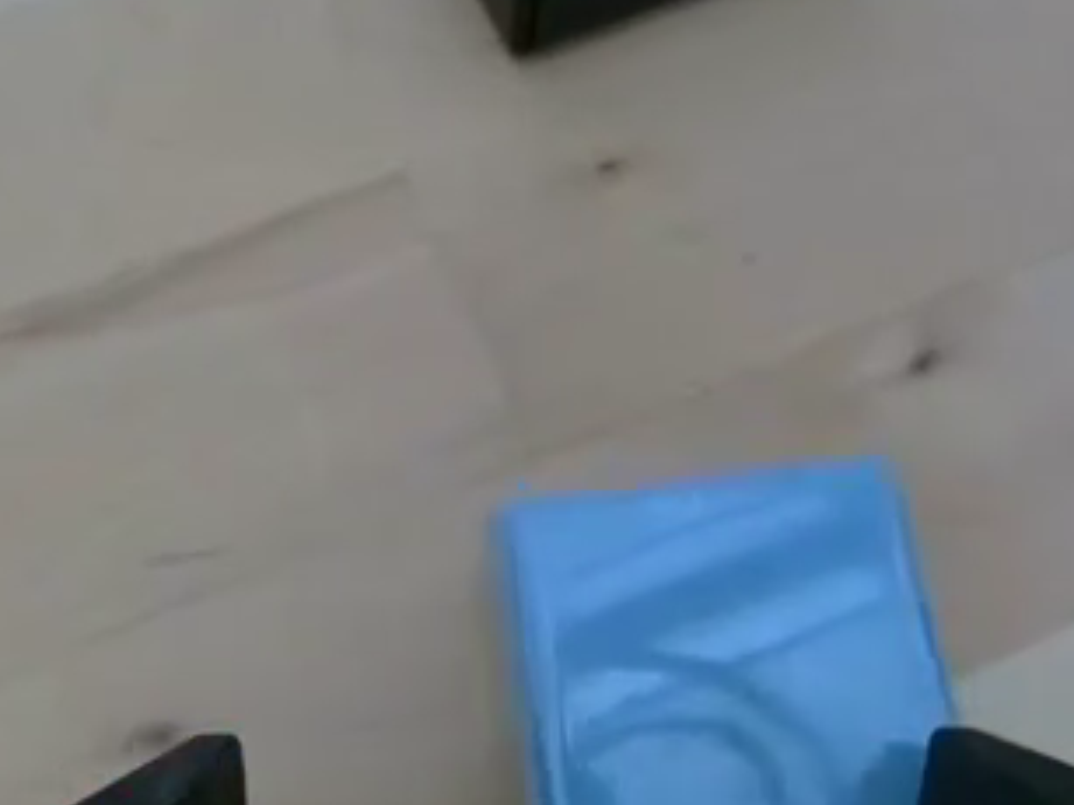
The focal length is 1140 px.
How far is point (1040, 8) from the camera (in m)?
0.168
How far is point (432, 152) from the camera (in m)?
0.160
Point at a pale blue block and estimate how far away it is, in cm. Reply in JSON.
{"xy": [739, 743], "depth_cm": 11.3}
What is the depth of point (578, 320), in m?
0.154
